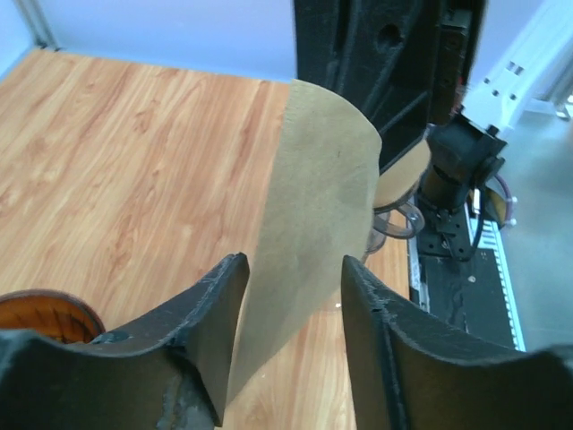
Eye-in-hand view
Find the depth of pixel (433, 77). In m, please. Somewhere near 0.156 m.
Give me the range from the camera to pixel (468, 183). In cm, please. Maybe 47.3 cm.
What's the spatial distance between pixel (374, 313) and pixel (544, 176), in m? Estimated: 0.656 m.
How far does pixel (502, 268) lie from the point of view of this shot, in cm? Somewhere near 50.0 cm.
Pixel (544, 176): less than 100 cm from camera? yep
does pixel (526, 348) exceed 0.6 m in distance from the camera nope
